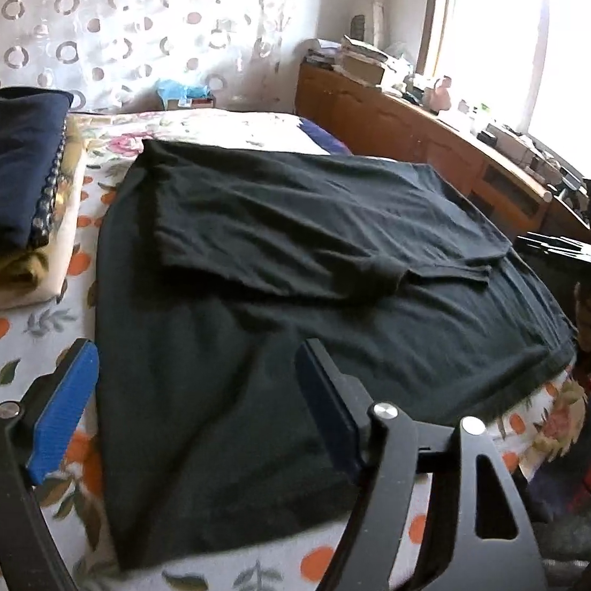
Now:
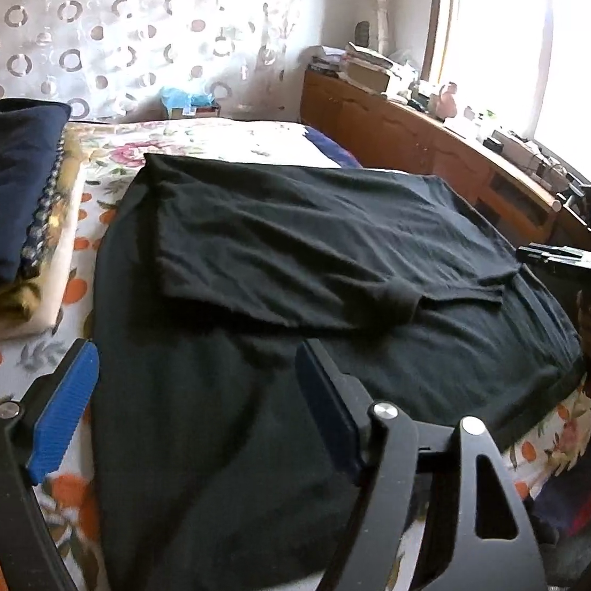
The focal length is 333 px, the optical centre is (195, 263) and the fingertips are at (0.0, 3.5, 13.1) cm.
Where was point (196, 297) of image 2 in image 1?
[193, 265]
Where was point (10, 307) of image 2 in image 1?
[19, 275]
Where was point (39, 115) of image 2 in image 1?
[44, 101]
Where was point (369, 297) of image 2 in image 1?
[356, 270]
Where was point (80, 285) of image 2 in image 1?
[83, 258]
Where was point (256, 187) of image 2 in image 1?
[250, 170]
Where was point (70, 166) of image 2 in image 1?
[72, 150]
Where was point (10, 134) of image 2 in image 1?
[17, 118]
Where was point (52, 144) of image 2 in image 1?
[57, 127]
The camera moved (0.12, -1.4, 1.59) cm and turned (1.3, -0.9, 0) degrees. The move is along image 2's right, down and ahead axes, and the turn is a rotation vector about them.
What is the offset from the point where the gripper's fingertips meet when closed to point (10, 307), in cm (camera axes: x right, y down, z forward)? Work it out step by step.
Match in image 1: (19, 275)
Lens distortion: too large to triangulate
Depth ≈ 18.1 cm
Right of the camera ≈ -11.4 cm
Down from the camera ≈ 2.7 cm
From the fingertips = (right, down, depth) − fingertips = (-11.4, 2.7, 18.1) − (0.0, 3.5, 13.1) = (-11.4, -0.8, 5.0) cm
Between the fingers? no
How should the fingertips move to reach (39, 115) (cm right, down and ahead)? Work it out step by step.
Match in image 1: (44, 101)
Lens distortion: too large to triangulate
Depth ≈ 26.7 cm
Right of the camera ≈ -14.8 cm
Down from the camera ≈ -13.9 cm
From the fingertips = (right, down, depth) − fingertips = (-14.8, -13.9, 26.7) − (0.0, 3.5, 13.1) = (-14.8, -17.4, 13.6) cm
Between the fingers? no
